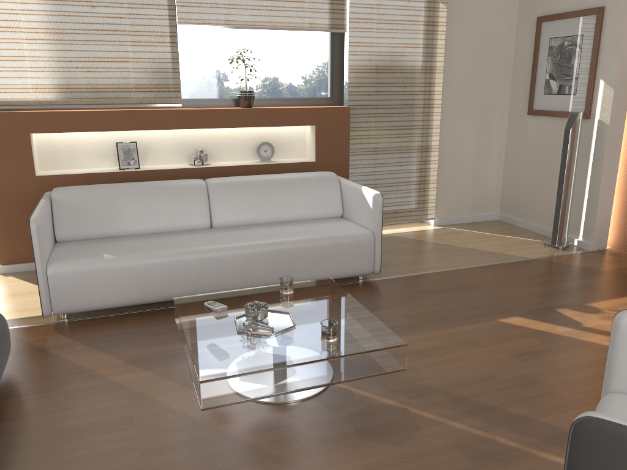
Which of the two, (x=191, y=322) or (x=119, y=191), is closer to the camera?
(x=191, y=322)

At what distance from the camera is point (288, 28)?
4531mm

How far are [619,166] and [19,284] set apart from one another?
16.0ft

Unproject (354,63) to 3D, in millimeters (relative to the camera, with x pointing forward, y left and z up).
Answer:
(4804, -360, 1519)

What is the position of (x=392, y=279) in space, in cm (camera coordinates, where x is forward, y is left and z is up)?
(401, -59, -33)

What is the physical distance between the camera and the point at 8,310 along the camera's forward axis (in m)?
3.47

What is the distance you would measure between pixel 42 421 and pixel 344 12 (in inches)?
152

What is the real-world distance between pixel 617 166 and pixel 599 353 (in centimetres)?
229

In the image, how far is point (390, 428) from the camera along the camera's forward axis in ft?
7.45

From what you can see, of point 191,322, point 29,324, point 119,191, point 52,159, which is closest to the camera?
point 191,322

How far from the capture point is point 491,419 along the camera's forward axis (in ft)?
7.65

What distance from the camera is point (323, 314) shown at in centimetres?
267

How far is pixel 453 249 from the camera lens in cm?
472

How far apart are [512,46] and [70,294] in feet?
15.0

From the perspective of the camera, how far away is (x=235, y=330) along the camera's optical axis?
250cm

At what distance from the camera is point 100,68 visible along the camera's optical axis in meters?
4.12

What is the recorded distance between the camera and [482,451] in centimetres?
213

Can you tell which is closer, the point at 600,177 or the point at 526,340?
the point at 526,340

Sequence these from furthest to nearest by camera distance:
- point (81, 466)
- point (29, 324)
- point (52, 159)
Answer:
point (52, 159), point (29, 324), point (81, 466)

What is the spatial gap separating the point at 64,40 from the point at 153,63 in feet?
2.10

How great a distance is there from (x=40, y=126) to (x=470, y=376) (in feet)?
11.3

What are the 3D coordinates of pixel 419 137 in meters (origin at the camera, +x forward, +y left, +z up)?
(5.21, -1.01, 0.94)

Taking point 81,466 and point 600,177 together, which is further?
point 600,177
